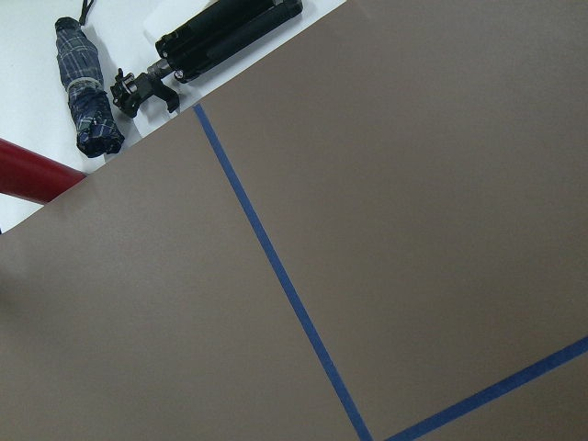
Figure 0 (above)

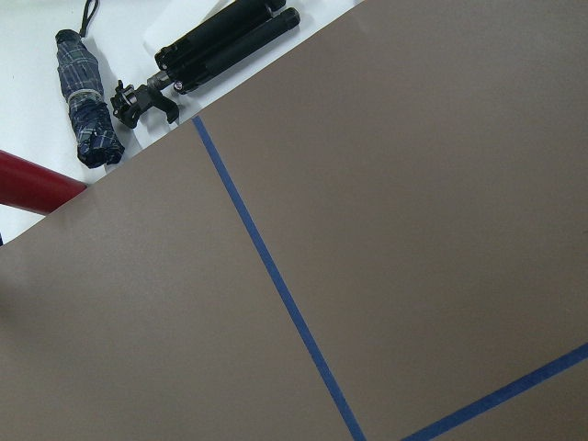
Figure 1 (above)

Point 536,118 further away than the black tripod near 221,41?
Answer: No
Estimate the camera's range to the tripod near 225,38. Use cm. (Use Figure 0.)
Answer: 58.0
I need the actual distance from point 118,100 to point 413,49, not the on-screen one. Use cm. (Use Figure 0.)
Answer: 39.5
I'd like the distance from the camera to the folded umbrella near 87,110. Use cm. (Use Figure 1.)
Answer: 60.5
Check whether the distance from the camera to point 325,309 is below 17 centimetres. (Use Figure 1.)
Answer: No
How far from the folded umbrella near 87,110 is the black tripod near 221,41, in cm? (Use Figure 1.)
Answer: 21.4
